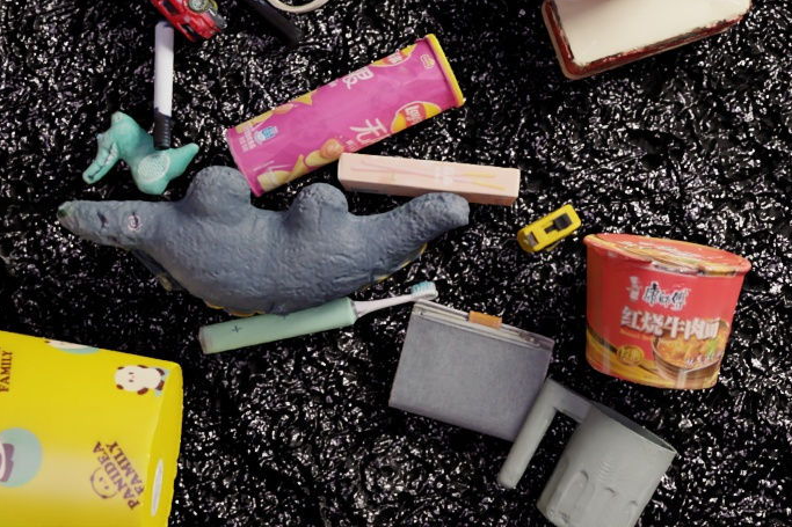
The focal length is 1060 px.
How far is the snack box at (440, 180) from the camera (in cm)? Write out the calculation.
Edges: (337, 171), (520, 188)
Physical size parallel to the image plane: about 16.5 cm
Size in the image = sqrt((520 - 337)^2 + (188 - 171)^2) = 184 px
Distance = focal length * physical size / size in the image = 1060 * 16.5 / 184 = 95.1 cm
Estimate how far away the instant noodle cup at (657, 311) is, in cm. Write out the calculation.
Edges: (587, 268), (750, 268)
Physical size parallel to the image plane: about 13.9 cm
Size in the image = 750 - 587 = 163 px
Distance = focal length * physical size / size in the image = 1060 * 13.9 / 163 = 90.4 cm
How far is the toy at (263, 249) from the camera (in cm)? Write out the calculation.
Edges: (57, 210), (417, 254)
Physical size parallel to the image plane: about 32.1 cm
Size in the image = sqrt((417 - 57)^2 + (254 - 210)^2) = 363 px
Distance = focal length * physical size / size in the image = 1060 * 32.1 / 363 = 93.7 cm
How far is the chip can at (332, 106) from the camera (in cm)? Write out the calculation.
Edges: (236, 166), (450, 66)
Physical size parallel to the image plane: about 21.7 cm
Size in the image = sqrt((450 - 236)^2 + (166 - 66)^2) = 236 px
Distance = focal length * physical size / size in the image = 1060 * 21.7 / 236 = 97.5 cm
